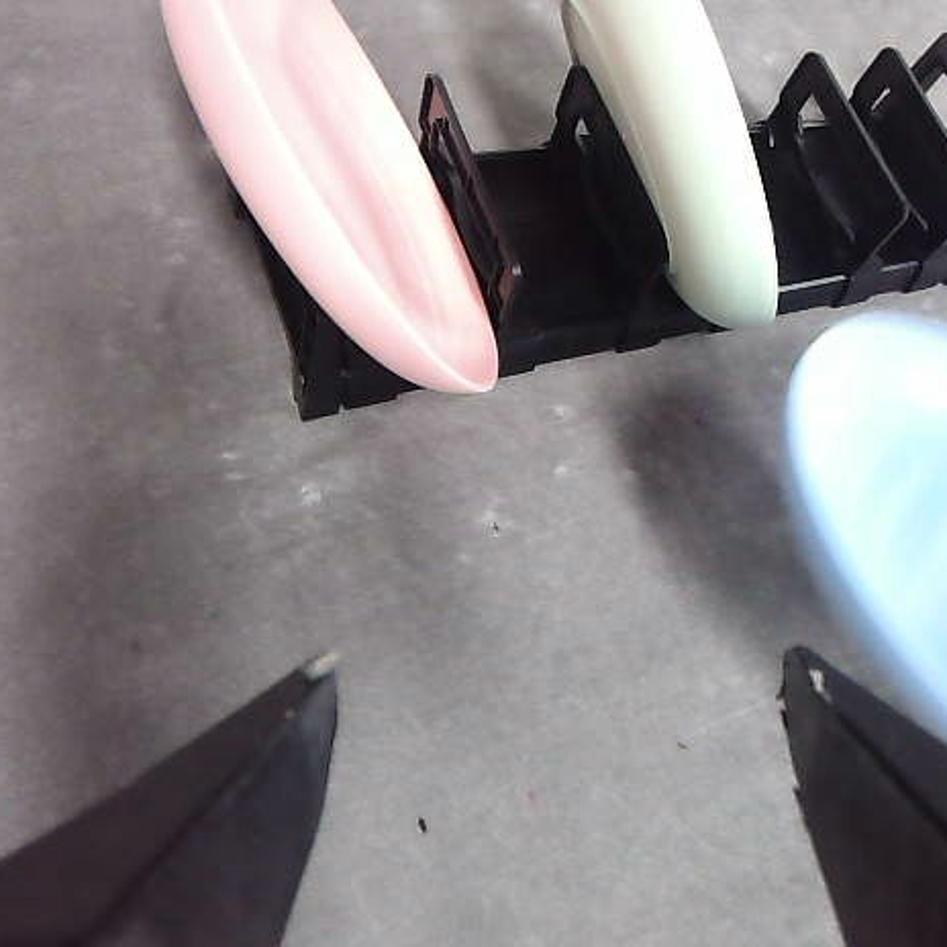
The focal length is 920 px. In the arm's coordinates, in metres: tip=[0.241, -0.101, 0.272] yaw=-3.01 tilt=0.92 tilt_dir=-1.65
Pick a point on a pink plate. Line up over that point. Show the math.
Pink plate: at (323, 201)
Going straight down, the gripper lands at: (380, 884)
Error right in the picture: about -0.048 m
Error up in the picture: about 0.158 m
Picture right, in the arm's axes = (cos(yaw), sin(yaw)) = (cos(-3.01), sin(-3.01)) = (-0.991, -0.131)
Picture up, in the arm's axes = (-sin(yaw), cos(yaw)) = (0.131, -0.991)
Move = error right * picture right + error up * picture up = -0.048 * (-0.991, -0.131) + 0.158 * (0.131, -0.991) = (0.068, -0.150) m
Target = tip + move = (0.241, -0.101) + (0.068, -0.150) = (0.309, -0.251) m
Length of the move = sqrt(0.068^2 + (-0.150)^2) = 0.165 m
Lined up already (within 0.02 m)? 0.165 >= 0.02, so no
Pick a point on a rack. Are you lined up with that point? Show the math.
Rack: at (880, 211)
Going straight down, the gripper lands at: (380, 884)
Error right in the picture: about 0.213 m
Error up in the picture: about 0.307 m
Picture right, in the arm's axes = (cos(yaw), sin(yaw)) = (cos(-3.01), sin(-3.01)) = (-0.991, -0.131)
Picture up, in the arm's axes = (-sin(yaw), cos(yaw)) = (0.131, -0.991)
Move = error right * picture right + error up * picture up = 0.213 * (-0.991, -0.131) + 0.307 * (0.131, -0.991) = (-0.171, -0.332) m
Target = tip + move = (0.241, -0.101) + (-0.171, -0.332) = (0.070, -0.433) m
Length of the move = sqrt((-0.171)^2 + (-0.332)^2) = 0.373 m
Lined up (within 0.02 m)? 0.373 >= 0.02, so no
